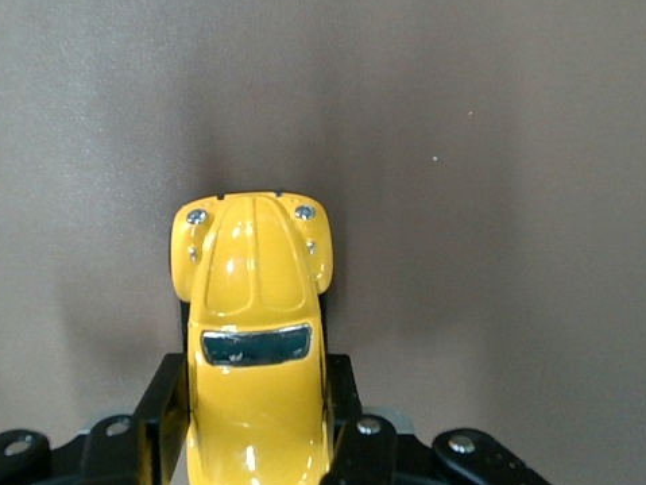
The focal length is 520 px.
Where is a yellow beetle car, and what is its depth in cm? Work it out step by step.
Pixel: (252, 251)
Opposite edges: (188, 347), (323, 347)
Size in pixels = 323 - 188 = 135 px
Physical size ≈ 3.6 cm
Distance from the camera = focal length × physical size / size in pixels = 520 × 3.6 / 135 = 13.9 cm
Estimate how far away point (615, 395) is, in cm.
19.3
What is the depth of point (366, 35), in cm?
16.7
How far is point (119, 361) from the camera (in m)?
0.170
